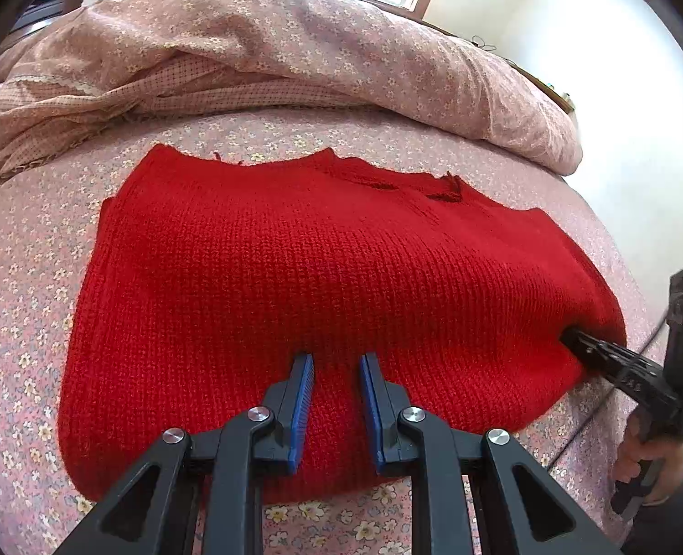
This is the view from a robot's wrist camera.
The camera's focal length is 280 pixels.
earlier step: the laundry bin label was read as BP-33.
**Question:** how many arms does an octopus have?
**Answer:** eight arms

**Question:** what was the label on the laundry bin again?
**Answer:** it was BP-33

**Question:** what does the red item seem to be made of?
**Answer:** it looks like a ribbed knit fabric, maybe wool or a similar yarn.

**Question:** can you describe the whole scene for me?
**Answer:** a red knit garment is spread on a bed with pink floral bedding, and a bunched-up cover lies behind it. two dark gripper fingers with blue pads reach in from the bottom, while a hand at the right works another black gripper that's on the garment's edge. there's a pale wall in the background.

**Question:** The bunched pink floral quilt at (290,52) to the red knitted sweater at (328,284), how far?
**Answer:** 0.268 metres.

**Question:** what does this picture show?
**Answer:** a red knitted garment lies on a floral-covered bed, with gripper jaws in front of it and another gripper at the right holding its edge.

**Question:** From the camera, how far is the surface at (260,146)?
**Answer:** 0.237 metres.

